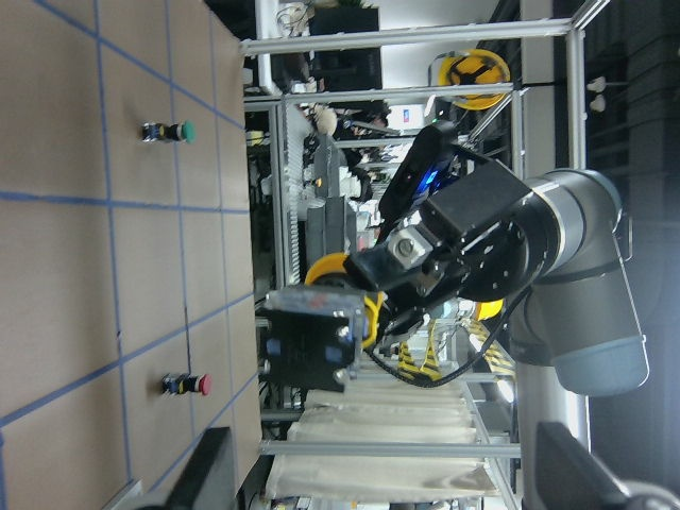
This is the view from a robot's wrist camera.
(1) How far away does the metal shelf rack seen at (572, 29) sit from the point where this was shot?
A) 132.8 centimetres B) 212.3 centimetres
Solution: A)
